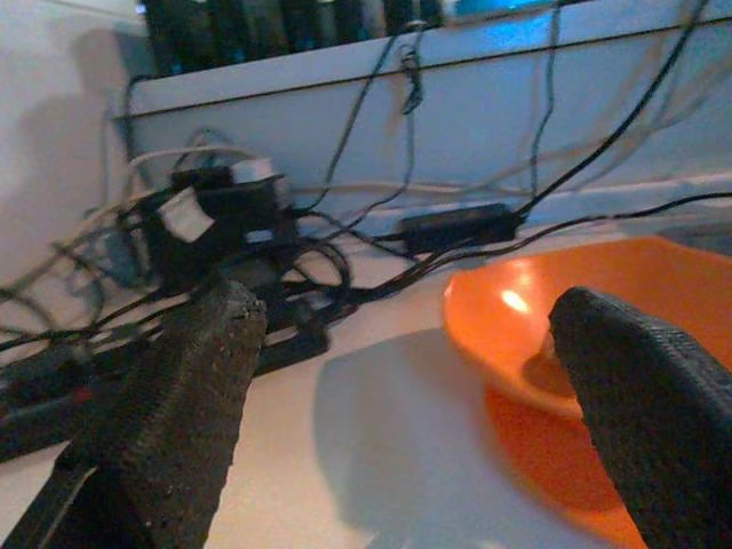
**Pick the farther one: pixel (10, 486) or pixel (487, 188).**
Pixel (487, 188)

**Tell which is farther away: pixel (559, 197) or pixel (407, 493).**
Pixel (559, 197)

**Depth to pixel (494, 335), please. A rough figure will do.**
30 centimetres

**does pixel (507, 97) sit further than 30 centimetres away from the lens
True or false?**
True

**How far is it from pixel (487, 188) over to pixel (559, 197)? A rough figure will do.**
9 centimetres

